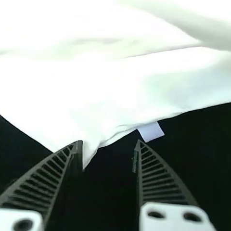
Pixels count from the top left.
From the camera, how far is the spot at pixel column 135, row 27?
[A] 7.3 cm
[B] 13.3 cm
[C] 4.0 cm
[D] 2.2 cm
B
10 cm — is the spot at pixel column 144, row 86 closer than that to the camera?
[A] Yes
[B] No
B
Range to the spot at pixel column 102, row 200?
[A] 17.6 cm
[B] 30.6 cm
A
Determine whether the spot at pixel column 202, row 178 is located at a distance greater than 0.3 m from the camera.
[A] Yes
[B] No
B
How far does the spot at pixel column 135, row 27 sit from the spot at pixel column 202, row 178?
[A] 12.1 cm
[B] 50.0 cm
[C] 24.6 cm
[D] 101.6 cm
A
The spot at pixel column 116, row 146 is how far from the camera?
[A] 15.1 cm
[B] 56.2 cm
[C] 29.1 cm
A
